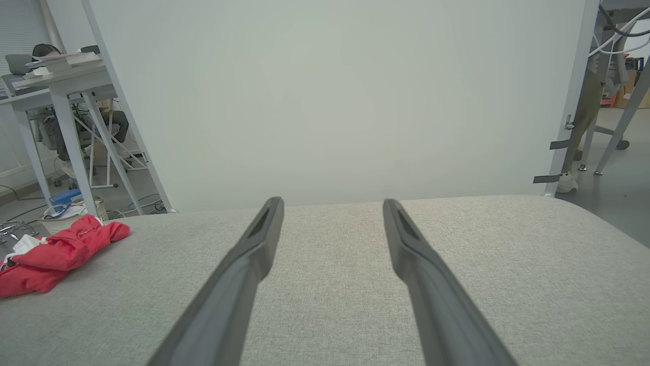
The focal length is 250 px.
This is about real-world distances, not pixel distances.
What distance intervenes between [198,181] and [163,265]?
0.489 metres

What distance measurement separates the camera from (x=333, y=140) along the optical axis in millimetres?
689

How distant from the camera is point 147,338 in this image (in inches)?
10.45

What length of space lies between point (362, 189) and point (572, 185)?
3.130 feet

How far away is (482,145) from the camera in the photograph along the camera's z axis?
2.093ft

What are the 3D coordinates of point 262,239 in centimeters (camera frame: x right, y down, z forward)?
(-2.1, 2.0, 8.6)

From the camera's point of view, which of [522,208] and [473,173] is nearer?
[522,208]

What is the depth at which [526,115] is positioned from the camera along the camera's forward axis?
593mm

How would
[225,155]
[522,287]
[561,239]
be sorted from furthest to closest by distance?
[225,155]
[561,239]
[522,287]

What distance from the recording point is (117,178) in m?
2.228

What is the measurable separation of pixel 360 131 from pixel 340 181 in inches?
6.19

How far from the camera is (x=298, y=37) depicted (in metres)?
0.593

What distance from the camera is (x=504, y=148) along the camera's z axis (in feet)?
2.078

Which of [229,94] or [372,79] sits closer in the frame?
[372,79]

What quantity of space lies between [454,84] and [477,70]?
54 mm

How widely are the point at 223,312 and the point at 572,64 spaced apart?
80.3 cm

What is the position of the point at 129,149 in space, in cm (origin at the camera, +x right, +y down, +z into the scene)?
(-211.0, -34.8, 265.2)

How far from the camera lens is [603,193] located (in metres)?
1.063

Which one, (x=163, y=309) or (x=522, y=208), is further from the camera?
(x=522, y=208)

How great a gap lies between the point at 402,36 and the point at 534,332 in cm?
57.9

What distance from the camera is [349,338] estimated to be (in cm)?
23.9

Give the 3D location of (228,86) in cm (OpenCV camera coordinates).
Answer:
(-25.7, -25.7, 66.7)

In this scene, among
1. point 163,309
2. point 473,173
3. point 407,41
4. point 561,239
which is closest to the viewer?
point 163,309
